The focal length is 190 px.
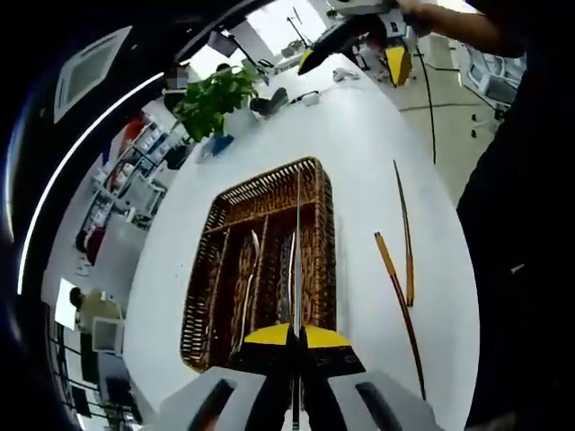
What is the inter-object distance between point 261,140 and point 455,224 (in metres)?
0.572

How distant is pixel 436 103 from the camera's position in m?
1.271

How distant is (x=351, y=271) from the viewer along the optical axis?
236mm

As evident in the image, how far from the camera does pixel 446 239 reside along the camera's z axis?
189mm

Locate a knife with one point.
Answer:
(298,259)

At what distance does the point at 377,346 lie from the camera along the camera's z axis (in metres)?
0.176

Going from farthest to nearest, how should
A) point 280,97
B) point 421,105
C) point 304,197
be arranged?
1. point 421,105
2. point 280,97
3. point 304,197

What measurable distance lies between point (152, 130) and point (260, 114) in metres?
4.420

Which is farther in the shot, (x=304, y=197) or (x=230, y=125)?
(x=230, y=125)

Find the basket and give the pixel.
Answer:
(316, 180)

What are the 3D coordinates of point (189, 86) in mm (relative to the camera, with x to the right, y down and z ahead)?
(-426, -568, 485)

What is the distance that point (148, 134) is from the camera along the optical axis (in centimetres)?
291.8

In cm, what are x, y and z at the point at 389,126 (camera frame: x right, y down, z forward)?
(19.5, -22.6, 32.6)

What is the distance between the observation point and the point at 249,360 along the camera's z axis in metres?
0.065

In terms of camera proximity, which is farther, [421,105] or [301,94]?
[421,105]

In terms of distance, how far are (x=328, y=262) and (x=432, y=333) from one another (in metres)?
0.158

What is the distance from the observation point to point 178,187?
0.828m

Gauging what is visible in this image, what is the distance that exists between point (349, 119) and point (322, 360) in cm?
48.2

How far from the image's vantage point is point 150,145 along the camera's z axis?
2.991m
